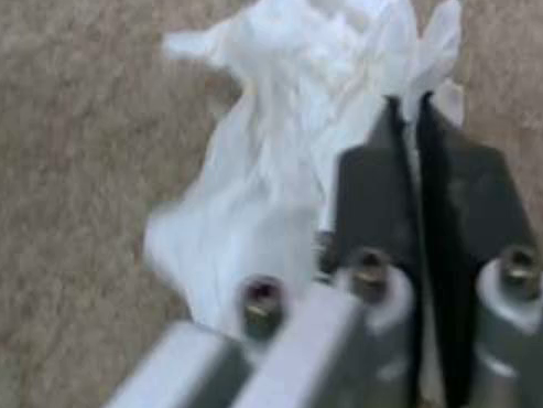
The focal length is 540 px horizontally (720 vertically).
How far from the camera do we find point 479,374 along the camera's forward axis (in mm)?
90

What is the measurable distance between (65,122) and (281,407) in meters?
0.156

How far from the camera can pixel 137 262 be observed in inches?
6.52

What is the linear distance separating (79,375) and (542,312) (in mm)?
121

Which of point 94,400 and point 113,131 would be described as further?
point 113,131

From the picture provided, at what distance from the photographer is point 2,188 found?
0.637 ft

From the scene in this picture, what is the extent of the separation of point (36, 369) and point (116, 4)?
0.110 metres

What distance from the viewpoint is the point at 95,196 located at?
0.597 feet

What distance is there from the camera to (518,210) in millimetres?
96

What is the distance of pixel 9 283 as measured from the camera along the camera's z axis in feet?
0.579

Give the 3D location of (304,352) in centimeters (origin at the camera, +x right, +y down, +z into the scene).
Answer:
(0.5, 1.5, 7.3)

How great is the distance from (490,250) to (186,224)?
95 millimetres

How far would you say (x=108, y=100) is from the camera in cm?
19.8

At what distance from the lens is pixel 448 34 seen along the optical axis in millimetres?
150

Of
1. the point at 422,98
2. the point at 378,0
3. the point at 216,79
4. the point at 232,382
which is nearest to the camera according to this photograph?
the point at 232,382

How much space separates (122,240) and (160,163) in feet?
0.071

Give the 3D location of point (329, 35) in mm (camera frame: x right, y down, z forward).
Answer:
(18, -39, 161)

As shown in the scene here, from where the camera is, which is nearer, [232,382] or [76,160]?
[232,382]

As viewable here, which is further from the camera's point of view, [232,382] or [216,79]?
[216,79]

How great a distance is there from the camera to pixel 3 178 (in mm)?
196

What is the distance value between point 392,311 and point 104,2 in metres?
0.179

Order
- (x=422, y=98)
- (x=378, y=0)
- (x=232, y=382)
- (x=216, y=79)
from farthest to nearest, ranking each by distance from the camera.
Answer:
1. (x=216, y=79)
2. (x=378, y=0)
3. (x=422, y=98)
4. (x=232, y=382)

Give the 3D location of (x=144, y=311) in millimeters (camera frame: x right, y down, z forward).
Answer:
(-33, 22, 158)
